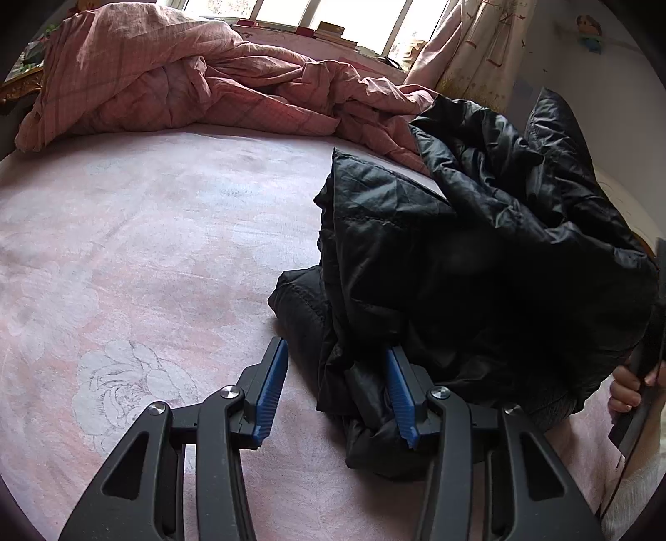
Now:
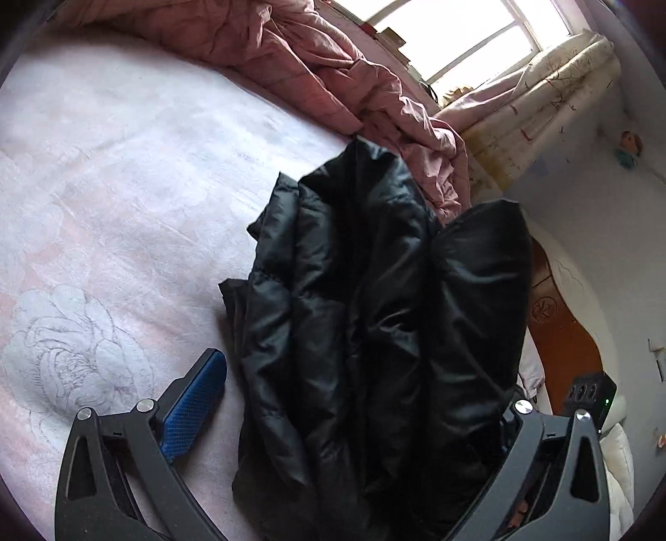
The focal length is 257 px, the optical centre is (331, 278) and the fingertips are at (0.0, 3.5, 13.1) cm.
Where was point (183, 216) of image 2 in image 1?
[192, 261]
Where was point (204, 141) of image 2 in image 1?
[193, 195]
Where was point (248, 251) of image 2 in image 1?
[257, 269]
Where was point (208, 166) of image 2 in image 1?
[203, 214]
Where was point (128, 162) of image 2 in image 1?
[135, 236]
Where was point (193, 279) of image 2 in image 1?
[214, 307]
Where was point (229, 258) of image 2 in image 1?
[242, 280]
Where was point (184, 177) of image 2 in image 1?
[185, 231]
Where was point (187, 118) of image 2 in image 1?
[172, 183]
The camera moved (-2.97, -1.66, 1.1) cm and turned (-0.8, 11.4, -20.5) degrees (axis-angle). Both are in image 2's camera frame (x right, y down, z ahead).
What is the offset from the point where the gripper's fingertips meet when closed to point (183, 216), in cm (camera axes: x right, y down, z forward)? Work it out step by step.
Match in image 1: (192, 261)
Lens distortion: too large to triangulate
Estimated depth ≈ 13.2 cm
Right of the camera ≈ -8.9 cm
Down from the camera ≈ -3.7 cm
Offset = (right, down, depth) - fingertips = (-8.9, -3.7, 13.2) - (0.0, 3.5, 13.1) = (-8.9, -7.2, 0.1) cm
If I closed now, would that point be between the fingertips? no
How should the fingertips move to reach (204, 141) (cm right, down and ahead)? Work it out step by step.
Match in image 1: (193, 195)
Lens distortion: too large to triangulate
Estimated depth ≈ 18.1 cm
Right of the camera ≈ -11.1 cm
Down from the camera ≈ -12.0 cm
Offset = (right, down, depth) - fingertips = (-11.1, -12.0, 18.1) - (0.0, 3.5, 13.1) = (-11.1, -15.5, 5.0) cm
If I closed now, would that point be between the fingertips? no
